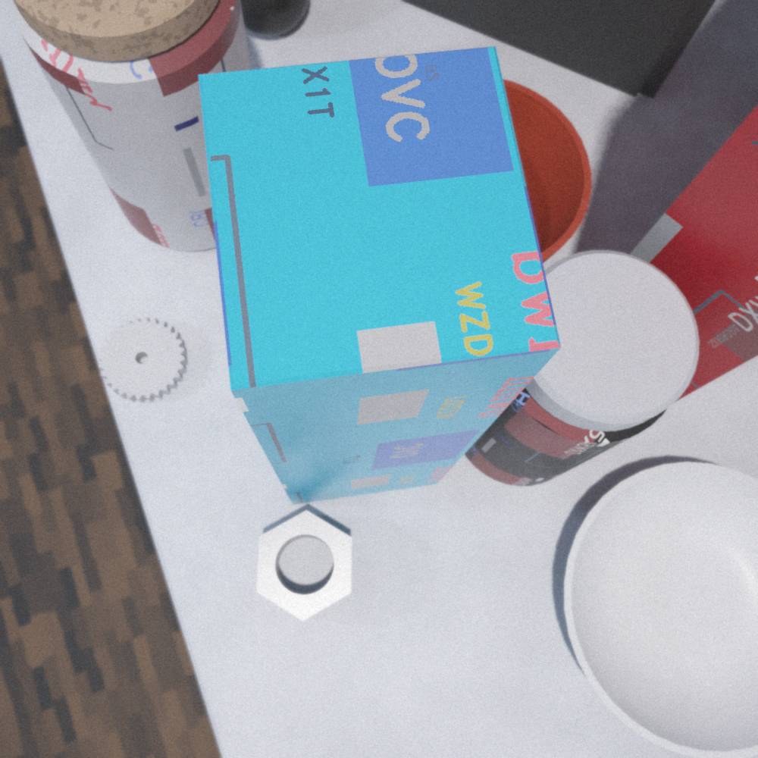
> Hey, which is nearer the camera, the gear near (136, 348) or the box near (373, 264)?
The box
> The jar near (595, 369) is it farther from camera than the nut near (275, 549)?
No
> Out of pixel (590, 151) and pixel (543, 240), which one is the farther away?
Pixel (590, 151)
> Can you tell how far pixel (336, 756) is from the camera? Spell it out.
Thirty-two centimetres
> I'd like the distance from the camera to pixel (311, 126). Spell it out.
Sixteen centimetres
